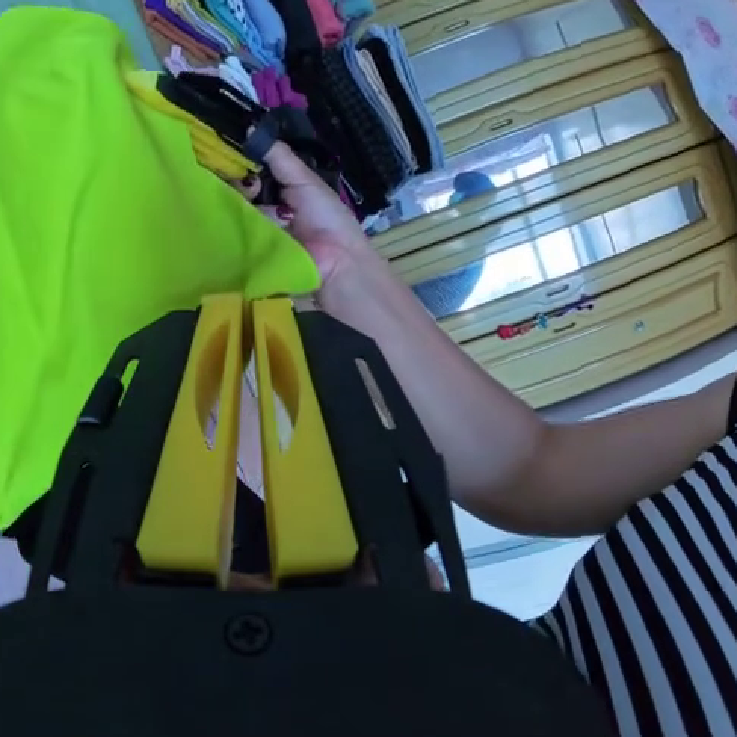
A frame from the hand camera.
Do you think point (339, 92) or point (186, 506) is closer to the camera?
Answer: Point (186, 506).
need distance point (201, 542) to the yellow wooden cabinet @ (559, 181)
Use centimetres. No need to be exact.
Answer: 178 cm.
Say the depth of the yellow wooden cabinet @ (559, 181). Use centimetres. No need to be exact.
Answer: 149 cm.
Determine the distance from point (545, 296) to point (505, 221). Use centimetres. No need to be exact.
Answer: 33 cm.
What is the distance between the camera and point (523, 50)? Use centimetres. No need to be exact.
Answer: 132 cm.
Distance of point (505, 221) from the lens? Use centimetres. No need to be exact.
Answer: 156 cm.
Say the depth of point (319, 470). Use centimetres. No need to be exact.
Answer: 8 cm.
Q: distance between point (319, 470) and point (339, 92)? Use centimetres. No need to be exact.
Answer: 115 cm.
